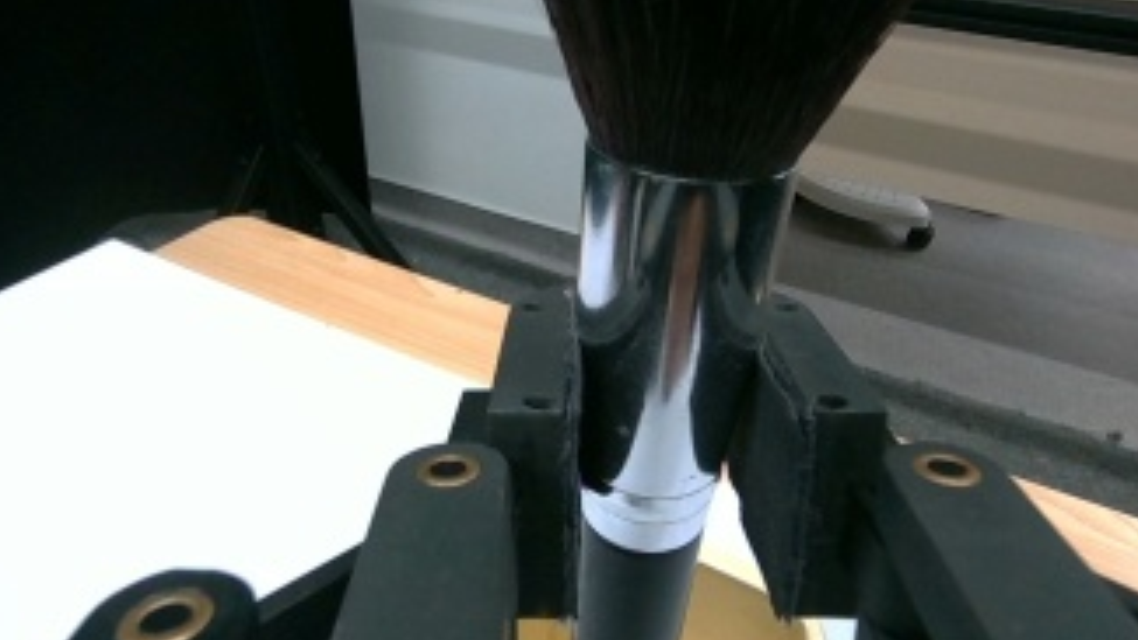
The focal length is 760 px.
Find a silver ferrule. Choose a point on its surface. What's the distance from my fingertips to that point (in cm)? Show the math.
Where the fingertips would meet: pixel (650, 348), depth ≈ 11.2 cm
Silver ferrule: pixel (677, 232), depth ≈ 7.6 cm
Forward = object depth - fingertip depth = 7.6 - 11.2 = -3.6 cm
Right of the fingertips ≈ 0.0 cm
Down from the fingertips ≈ -1.4 cm
Distance = sqrt(forward^2 + right^2 + down^2) = sqrt((-3.6)^2 + 0.0^2 + (-1.4)^2) = 3.9 cm
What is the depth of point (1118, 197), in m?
1.156
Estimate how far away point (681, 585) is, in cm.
11.4
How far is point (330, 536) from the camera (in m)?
0.331
